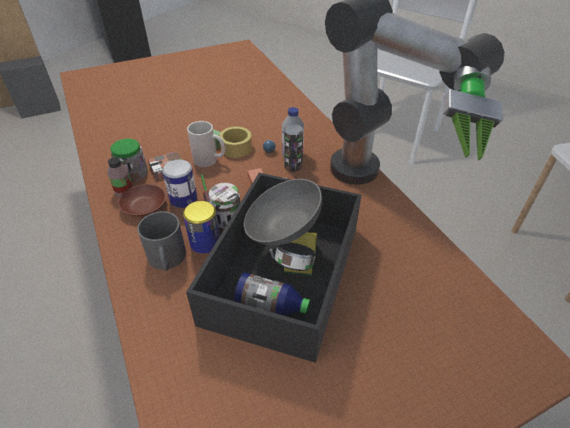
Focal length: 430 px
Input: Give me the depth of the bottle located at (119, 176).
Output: Around 114.6 cm.
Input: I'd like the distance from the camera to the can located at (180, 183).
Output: Around 110.1 cm.
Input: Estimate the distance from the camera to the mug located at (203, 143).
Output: Around 123.5 cm.
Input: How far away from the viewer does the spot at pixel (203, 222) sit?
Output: Around 97.4 cm.
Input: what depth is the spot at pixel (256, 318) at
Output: Around 80.3 cm.
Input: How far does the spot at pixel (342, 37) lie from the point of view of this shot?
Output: Around 100.2 cm.
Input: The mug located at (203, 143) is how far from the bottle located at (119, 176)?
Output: Around 24.4 cm.
